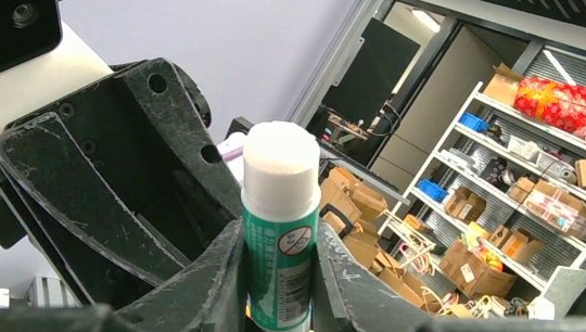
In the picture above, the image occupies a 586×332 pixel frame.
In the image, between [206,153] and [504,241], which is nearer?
[206,153]

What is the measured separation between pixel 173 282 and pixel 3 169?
96 millimetres

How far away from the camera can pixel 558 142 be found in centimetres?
365.4

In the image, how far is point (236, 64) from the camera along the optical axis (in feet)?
2.550

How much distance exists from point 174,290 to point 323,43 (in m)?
0.799

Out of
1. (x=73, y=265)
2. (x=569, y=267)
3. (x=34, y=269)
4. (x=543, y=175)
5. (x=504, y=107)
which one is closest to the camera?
(x=73, y=265)

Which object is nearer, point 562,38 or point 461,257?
point 461,257

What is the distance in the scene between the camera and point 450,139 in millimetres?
4349

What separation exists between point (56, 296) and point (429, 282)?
3.481 meters

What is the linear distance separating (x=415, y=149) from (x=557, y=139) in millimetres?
1241

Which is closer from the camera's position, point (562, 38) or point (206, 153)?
point (206, 153)

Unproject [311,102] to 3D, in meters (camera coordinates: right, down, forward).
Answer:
(0.035, -0.117, 0.867)

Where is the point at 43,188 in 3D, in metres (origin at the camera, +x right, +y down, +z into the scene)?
(-0.079, 0.007, 0.145)

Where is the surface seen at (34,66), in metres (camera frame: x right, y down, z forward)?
(-0.097, -0.037, 0.173)

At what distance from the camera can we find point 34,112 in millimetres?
165

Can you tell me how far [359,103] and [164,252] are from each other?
0.889m

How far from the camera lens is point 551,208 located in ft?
10.963

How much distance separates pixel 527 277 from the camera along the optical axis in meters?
3.407

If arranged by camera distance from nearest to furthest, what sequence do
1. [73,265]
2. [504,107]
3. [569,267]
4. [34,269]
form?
[73,265] < [34,269] < [569,267] < [504,107]

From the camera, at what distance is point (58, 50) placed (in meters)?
0.179

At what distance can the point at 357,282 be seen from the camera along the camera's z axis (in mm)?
93

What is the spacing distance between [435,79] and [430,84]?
65 millimetres

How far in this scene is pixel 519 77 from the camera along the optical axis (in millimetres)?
4012
